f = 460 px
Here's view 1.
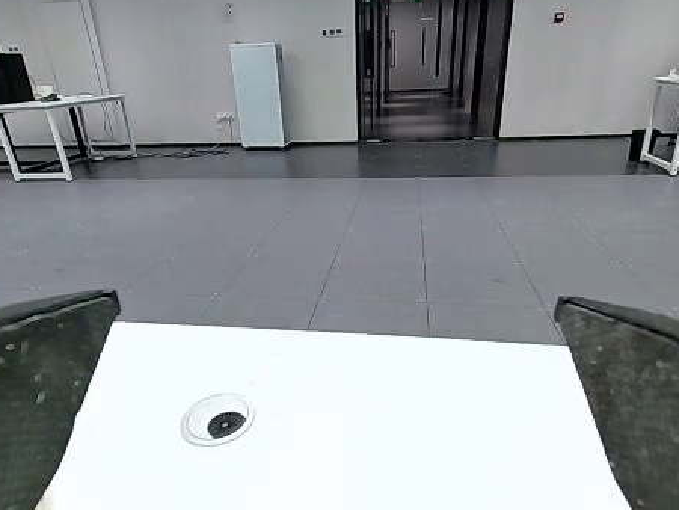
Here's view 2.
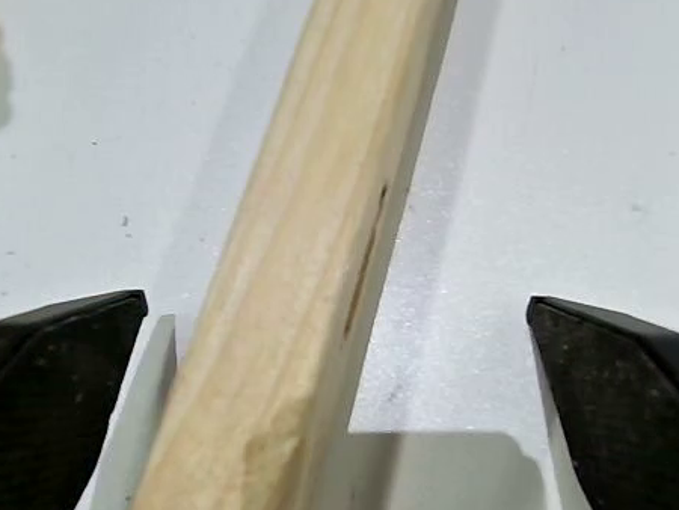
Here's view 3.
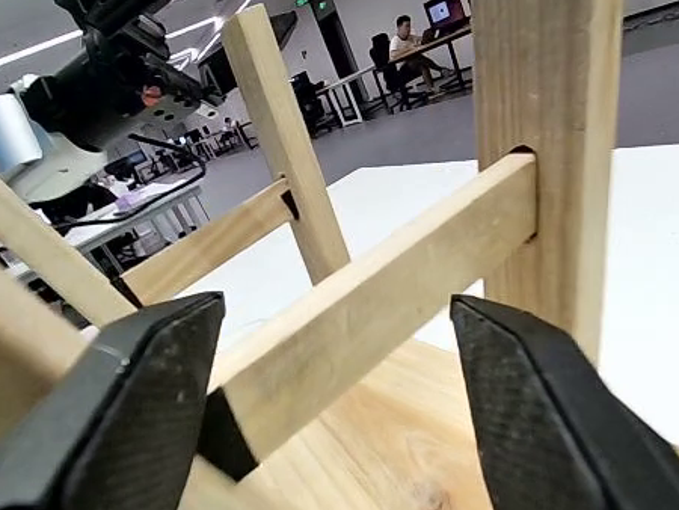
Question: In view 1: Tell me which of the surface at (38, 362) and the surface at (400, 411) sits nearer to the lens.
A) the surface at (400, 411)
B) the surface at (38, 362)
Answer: B)

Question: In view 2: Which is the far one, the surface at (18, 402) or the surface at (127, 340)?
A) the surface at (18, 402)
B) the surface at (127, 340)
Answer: B)

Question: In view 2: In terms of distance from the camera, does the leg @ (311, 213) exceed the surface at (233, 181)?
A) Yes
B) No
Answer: B)

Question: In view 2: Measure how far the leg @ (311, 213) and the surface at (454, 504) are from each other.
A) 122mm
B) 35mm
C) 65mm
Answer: C)

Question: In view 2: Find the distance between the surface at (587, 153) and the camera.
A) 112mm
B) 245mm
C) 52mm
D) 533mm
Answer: A)

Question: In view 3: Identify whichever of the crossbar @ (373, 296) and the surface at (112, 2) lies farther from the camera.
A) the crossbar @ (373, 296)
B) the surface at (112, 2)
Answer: B)

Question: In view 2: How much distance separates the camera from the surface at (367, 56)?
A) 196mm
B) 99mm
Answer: B)

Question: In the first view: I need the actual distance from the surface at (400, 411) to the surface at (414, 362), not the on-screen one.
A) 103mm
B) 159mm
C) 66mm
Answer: C)

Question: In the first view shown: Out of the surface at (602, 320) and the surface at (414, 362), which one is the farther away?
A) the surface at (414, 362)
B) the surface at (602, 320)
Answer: A)

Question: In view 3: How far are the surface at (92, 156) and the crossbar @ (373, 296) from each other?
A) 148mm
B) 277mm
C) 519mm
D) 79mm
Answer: B)

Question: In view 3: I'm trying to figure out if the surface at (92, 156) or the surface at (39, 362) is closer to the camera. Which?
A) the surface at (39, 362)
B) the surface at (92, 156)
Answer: A)

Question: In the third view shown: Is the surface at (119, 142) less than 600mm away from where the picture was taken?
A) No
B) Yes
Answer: B)

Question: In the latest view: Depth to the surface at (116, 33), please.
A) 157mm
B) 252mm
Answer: B)

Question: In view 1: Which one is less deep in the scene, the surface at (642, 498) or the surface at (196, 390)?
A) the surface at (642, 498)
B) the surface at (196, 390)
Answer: A)

